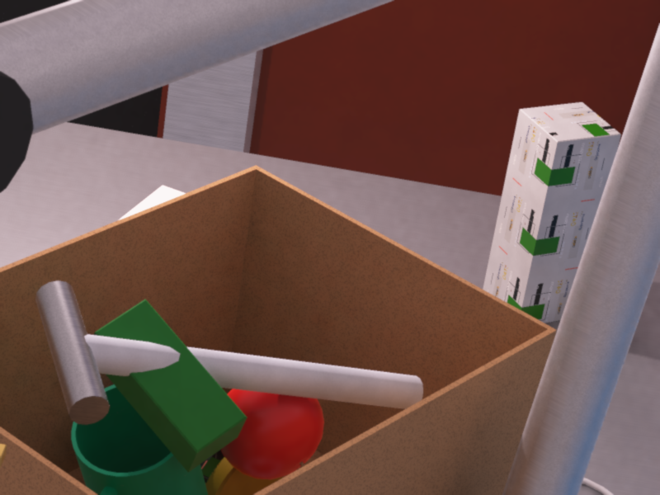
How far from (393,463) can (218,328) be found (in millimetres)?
349

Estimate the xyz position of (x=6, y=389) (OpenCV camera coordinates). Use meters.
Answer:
(-0.239, 0.105, 1.552)

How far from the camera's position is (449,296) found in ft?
5.182

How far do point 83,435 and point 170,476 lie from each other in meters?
0.075

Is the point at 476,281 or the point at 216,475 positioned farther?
the point at 476,281

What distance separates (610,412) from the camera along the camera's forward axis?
1847 millimetres

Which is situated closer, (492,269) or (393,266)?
(393,266)

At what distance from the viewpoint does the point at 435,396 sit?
142.9cm

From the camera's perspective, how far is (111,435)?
1.515 m

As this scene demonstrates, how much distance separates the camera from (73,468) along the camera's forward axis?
1661mm

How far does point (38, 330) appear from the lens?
5.089 ft

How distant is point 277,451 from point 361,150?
165.3 cm

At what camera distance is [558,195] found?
1885mm

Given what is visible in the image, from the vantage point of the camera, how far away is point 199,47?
94.9cm

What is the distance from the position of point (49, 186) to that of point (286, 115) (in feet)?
3.525

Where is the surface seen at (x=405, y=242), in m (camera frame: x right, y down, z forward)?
(0.074, -0.005, 2.059)

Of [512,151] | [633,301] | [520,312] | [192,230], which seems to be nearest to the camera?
[633,301]

